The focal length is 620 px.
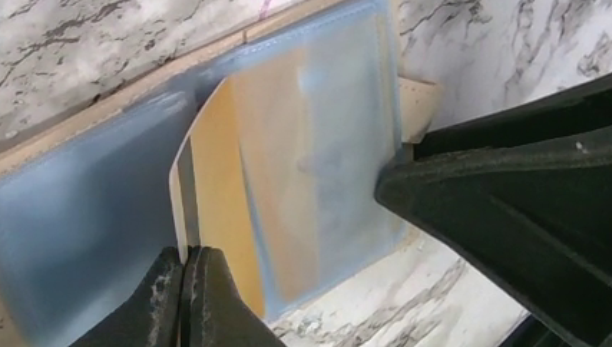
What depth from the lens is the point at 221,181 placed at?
0.178 metres

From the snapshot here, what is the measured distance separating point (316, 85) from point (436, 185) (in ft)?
0.163

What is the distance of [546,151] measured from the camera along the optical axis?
6.98 inches

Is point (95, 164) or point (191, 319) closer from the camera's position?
point (191, 319)

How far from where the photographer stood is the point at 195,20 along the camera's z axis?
0.530 feet

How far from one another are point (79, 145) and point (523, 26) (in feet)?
0.618

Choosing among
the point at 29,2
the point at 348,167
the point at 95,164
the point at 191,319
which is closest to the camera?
the point at 191,319

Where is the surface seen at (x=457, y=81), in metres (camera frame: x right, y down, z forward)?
(0.056, -0.035, 0.245)

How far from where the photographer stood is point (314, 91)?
0.624ft

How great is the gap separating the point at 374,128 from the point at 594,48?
0.149 meters

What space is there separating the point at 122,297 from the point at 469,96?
0.155 m

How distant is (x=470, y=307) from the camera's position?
0.308m

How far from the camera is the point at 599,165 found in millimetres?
172

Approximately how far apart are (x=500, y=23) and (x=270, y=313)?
5.59 inches

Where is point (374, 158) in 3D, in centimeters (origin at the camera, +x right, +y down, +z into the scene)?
(2.2, -0.5, 21.4)

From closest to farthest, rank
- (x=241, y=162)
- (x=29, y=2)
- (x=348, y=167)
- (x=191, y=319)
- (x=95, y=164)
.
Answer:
1. (x=191, y=319)
2. (x=29, y=2)
3. (x=95, y=164)
4. (x=241, y=162)
5. (x=348, y=167)

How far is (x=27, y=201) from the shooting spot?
0.471ft

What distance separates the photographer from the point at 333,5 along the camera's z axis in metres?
0.191

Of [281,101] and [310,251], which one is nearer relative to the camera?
[281,101]

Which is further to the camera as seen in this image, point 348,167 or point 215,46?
point 348,167

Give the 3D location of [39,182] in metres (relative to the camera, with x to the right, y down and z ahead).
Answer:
(-0.065, 0.002, 0.144)

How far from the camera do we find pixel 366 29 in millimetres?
196
